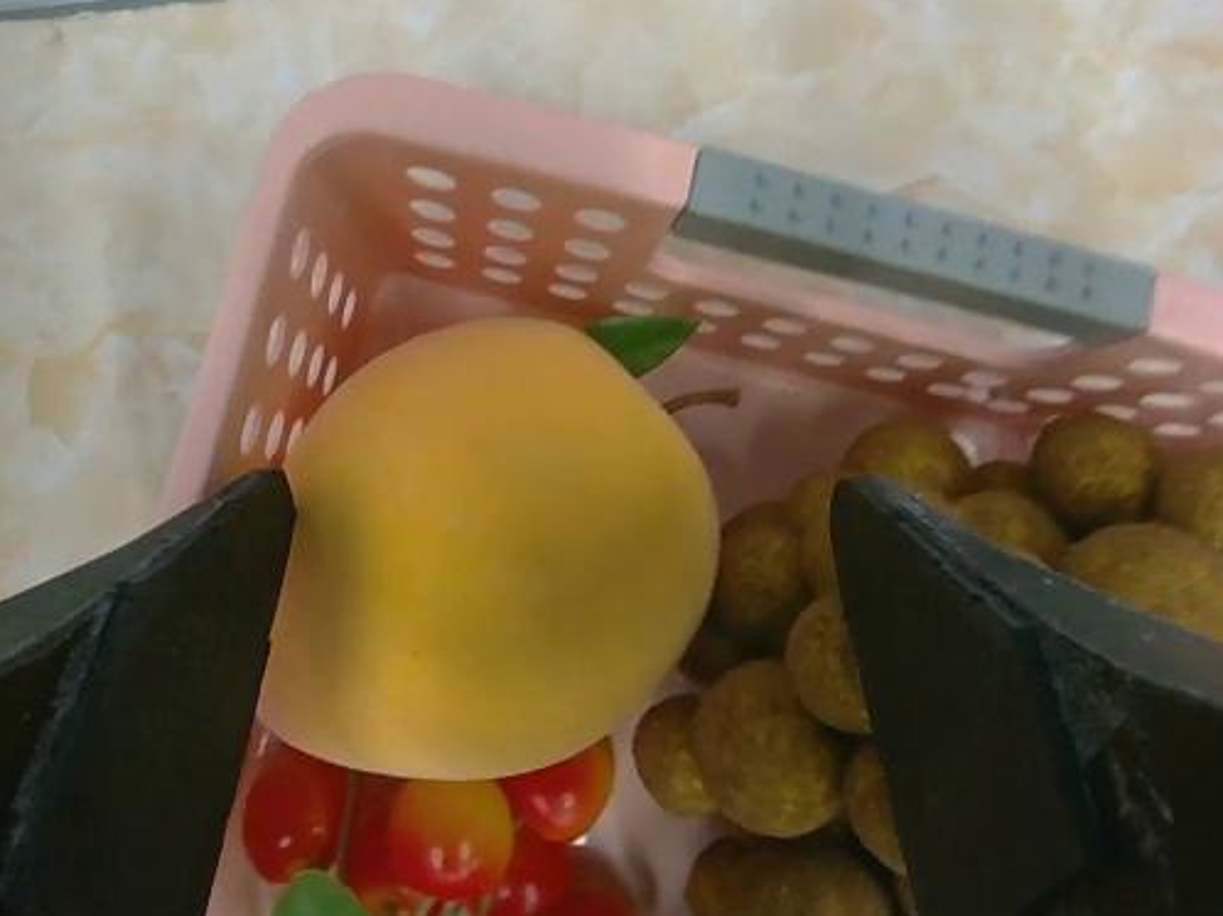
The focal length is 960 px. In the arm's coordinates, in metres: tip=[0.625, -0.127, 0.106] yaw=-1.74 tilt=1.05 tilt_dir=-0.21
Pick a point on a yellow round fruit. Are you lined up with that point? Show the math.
Yellow round fruit: pixel (499, 536)
Where the gripper would land, going straight down: (563, 500)
Gap right in the image ≈ -0.010 m
Gap up in the image ≈ -0.006 m
Image right, in the arm's axes = (cos(yaw), sin(yaw)) = (cos(-1.74), sin(-1.74)) = (-0.168, -0.986)
Image up, in the arm's axes = (-sin(yaw), cos(yaw)) = (0.986, -0.168)
Move = gap right * image right + gap up * image up = -0.010 * (-0.168, -0.986) + (-0.006) * (0.986, -0.168) = (-0.004, 0.011) m
Target = tip + move = (0.625, -0.127) + (-0.004, 0.011) = (0.621, -0.116) m
Length of the move = sqrt((-0.004)^2 + 0.011^2) = 0.012 m
Lined up (within 0.02 m)? 0.012 < 0.02, so yes
